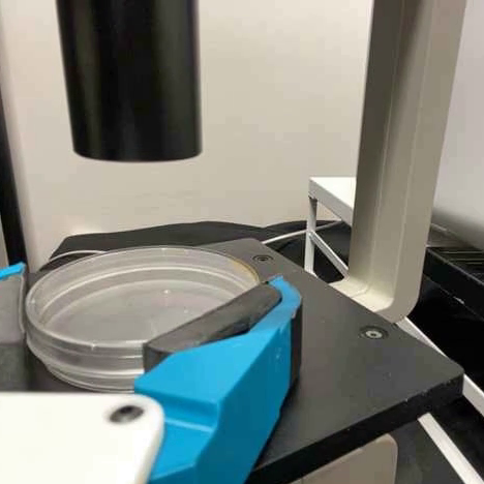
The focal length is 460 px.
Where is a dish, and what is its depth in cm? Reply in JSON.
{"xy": [117, 311], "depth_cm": 18.2}
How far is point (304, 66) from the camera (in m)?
0.847
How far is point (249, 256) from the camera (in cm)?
28.3
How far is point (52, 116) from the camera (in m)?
0.757
